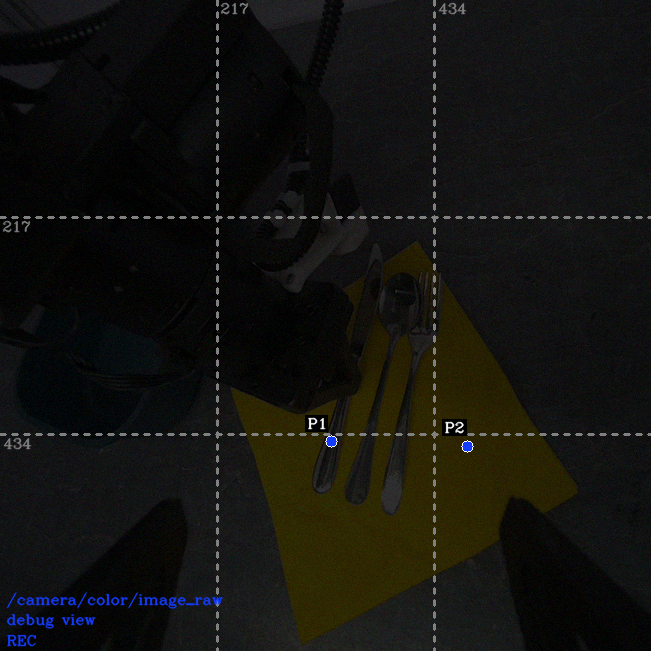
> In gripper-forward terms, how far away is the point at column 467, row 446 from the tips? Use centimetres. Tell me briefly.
12.4 cm in the pointing direction.
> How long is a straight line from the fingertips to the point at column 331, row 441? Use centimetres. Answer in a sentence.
I'd put it at 19.6 cm.
